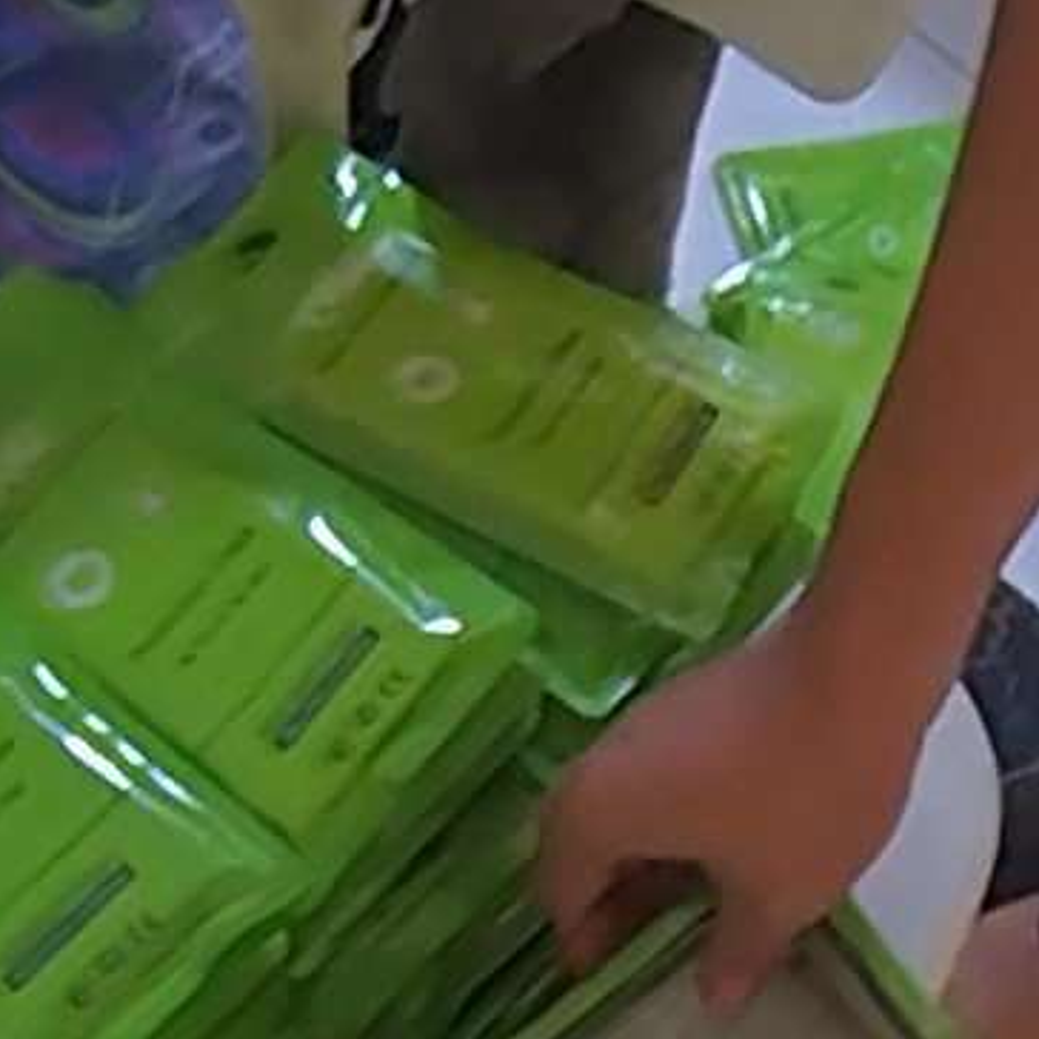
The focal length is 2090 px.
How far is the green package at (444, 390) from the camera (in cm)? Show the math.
Endpoints: (211, 235), (781, 527)
Actual size ≈ 21.0 cm
Size in the image = √((781 - 211)² + (527 - 235)²) = 640 px
Distance from the camera = focal length · actual size / size in the image = 2090 · 21.0 / 640 = 68.6 cm
